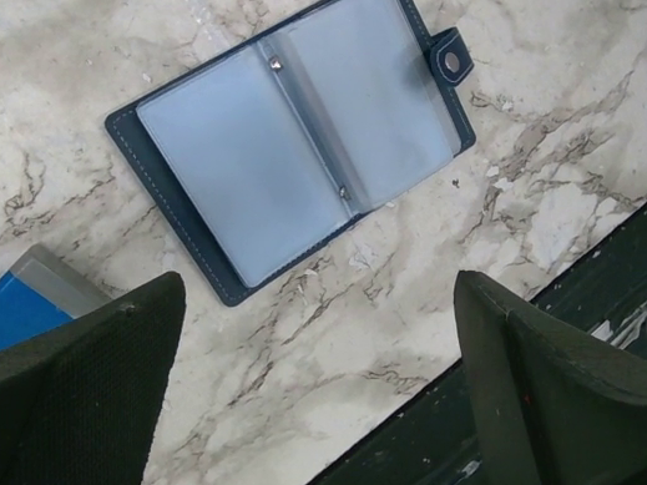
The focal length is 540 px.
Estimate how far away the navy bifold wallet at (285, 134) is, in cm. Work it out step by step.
Actual size ≈ 15.9 cm
Endpoints: (165, 215), (433, 36)
Size in pixels = √((433 - 165)² + (215 - 36)²) = 322 px
Distance from the camera = focal length × actual size / size in pixels = 540 × 15.9 / 322 = 26.7 cm
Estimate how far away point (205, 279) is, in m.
0.26
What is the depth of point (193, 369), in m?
0.26
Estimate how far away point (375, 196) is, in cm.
26.6
